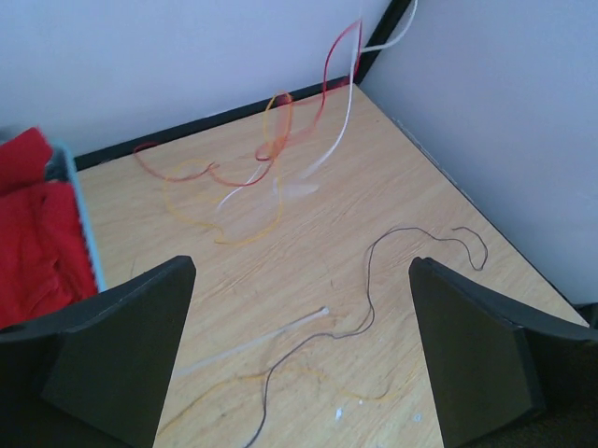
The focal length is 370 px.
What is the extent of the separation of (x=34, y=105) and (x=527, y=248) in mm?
931

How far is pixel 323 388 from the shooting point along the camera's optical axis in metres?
0.459

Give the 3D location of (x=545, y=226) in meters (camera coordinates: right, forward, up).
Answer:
(0.524, 0.765, -0.006)

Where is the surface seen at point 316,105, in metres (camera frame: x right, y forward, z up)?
(0.039, 0.753, 0.243)

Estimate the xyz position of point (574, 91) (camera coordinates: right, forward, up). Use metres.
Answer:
(0.486, 0.634, 0.233)

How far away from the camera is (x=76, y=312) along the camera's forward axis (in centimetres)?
8.8

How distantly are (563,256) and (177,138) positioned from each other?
2.645 ft

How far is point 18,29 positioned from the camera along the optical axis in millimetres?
355

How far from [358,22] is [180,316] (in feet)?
2.526

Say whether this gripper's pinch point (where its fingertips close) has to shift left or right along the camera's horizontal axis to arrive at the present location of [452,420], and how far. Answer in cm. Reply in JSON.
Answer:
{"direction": "right", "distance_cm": 5.2}

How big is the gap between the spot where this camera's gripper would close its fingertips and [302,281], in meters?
0.384

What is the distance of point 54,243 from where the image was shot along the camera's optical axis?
0.361m

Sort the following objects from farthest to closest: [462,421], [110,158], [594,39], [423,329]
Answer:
[594,39]
[110,158]
[423,329]
[462,421]

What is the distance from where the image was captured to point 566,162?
688 mm

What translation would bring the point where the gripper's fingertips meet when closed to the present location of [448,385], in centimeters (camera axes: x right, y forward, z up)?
(5.2, -4.1, -3.1)

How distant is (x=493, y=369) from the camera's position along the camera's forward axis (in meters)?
0.083

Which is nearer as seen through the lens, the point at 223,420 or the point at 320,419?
the point at 223,420

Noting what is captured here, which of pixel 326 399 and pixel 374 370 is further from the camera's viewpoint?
pixel 374 370

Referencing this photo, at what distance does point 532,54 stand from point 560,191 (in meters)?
0.269

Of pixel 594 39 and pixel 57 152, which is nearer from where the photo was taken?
pixel 57 152

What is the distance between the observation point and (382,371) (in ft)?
1.640

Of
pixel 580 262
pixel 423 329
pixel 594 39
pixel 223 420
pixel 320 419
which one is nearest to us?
pixel 423 329

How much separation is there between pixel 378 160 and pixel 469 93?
24.2 centimetres

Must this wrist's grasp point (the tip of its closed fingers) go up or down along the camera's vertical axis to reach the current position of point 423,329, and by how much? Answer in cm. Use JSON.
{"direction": "down", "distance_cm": 2.0}

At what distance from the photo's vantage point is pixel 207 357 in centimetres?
43.0

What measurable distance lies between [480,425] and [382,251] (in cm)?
53.2

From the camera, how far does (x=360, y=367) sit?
1.612 feet
